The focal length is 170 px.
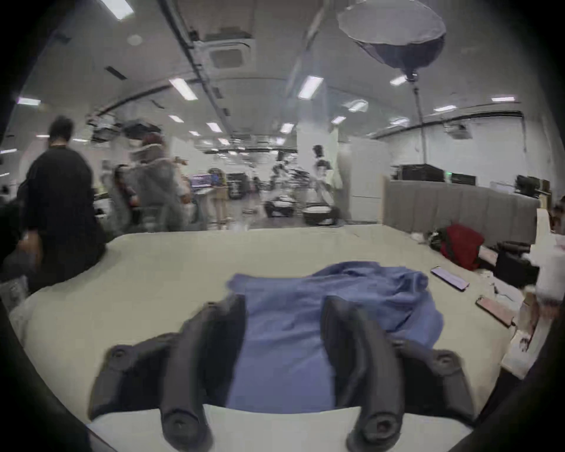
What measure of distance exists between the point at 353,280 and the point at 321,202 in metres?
3.305

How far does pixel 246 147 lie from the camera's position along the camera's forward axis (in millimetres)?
6873

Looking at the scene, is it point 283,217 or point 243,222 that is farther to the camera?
point 283,217

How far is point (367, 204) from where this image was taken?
308.8 centimetres

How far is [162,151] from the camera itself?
0.751 m

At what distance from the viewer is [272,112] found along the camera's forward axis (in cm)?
599.1

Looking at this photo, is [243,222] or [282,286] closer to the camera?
[282,286]

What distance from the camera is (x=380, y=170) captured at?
291.0 cm

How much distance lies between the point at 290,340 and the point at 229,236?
71.0cm

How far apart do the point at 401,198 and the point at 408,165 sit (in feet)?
12.196

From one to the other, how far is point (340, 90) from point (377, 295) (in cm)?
774.1

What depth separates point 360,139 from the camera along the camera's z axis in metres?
2.763

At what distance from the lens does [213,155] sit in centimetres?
666.0

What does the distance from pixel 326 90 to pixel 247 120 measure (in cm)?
354.6

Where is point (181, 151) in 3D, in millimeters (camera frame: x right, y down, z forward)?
(-4109, -3044, 5520)

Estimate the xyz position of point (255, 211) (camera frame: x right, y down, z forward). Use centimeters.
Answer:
(-76.2, -42.2, 454.2)

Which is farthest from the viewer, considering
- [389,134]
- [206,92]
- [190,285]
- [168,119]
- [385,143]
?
[389,134]

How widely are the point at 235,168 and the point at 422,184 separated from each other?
7.237 m

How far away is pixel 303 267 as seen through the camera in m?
0.543

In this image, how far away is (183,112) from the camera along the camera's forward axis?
499.5 cm

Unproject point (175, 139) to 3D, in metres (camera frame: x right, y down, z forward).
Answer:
(-4.244, -3.431, 5.183)

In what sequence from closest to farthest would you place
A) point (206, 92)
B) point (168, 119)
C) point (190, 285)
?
point (190, 285) → point (206, 92) → point (168, 119)
